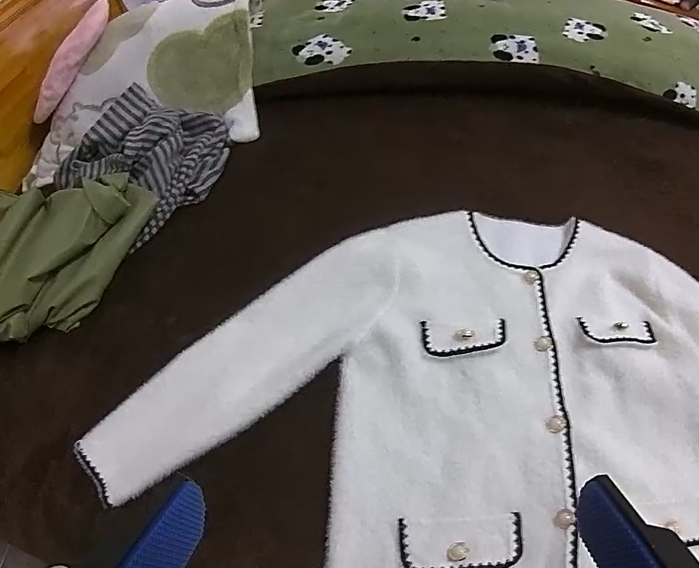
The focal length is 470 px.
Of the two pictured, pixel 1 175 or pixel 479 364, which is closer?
pixel 479 364

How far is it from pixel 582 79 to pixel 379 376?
27.17 inches

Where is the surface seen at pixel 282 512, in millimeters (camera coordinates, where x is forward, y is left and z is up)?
(450, 75, -240)

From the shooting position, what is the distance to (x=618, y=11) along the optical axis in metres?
0.812

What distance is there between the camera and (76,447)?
1.685ft

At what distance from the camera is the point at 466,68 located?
800mm

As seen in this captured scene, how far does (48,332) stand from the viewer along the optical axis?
2.152 ft

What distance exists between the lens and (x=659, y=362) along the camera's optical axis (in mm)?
469

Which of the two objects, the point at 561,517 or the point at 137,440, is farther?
the point at 137,440

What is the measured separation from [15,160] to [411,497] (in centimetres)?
113.4

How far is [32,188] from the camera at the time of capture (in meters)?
0.689

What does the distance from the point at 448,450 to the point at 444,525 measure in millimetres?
82

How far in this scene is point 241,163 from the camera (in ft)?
2.710

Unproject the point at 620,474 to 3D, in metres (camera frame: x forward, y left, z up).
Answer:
(0.400, -0.286, -0.194)

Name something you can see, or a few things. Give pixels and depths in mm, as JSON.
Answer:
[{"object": "dark brown bedspread", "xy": [382, 183], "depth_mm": 737}, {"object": "green panda blanket", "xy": [534, 39], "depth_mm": 765}, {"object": "crumpled green garment", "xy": [49, 266], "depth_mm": 630}, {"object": "white fuzzy cardigan", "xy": [458, 395], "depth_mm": 495}]

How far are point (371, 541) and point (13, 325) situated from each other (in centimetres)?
62.7

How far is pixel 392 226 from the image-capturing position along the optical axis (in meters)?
0.650
